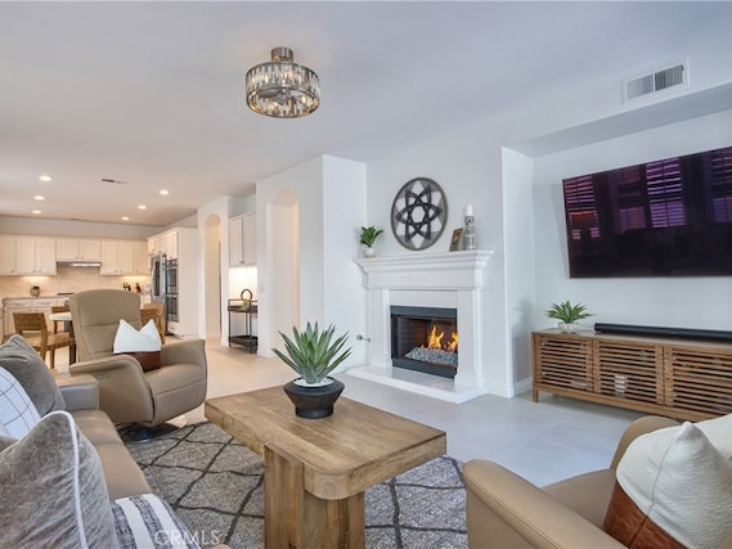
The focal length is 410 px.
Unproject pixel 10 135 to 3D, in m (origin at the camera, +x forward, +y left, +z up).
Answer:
(3.81, 3.42, 1.34)

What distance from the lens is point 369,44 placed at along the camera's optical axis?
2546 millimetres

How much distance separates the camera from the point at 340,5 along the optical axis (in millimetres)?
2178

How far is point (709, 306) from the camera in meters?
3.08

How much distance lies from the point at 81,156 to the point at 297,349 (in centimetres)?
426

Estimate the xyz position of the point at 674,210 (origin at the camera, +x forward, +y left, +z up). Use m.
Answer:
(3.07, -2.25, 0.47)

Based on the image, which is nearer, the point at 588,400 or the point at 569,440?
the point at 569,440

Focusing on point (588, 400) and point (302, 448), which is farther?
point (588, 400)

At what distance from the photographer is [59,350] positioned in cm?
647

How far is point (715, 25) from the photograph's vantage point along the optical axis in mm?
2471

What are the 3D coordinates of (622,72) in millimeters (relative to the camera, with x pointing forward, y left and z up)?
(3008, -1834, 1451)

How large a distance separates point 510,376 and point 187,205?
20.5ft

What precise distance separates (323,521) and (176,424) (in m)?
1.97

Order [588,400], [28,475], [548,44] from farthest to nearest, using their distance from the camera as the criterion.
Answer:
[588,400], [548,44], [28,475]

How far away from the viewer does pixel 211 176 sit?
550cm

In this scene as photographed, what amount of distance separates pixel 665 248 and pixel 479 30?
2.14 m

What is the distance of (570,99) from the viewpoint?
129 inches

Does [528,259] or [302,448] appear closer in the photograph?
[302,448]

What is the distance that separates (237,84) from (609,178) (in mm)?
3008

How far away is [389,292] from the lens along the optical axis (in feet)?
15.8

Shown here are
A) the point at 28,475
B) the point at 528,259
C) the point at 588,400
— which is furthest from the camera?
the point at 528,259

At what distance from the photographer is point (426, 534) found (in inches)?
67.6

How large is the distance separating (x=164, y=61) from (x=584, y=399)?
3929 mm
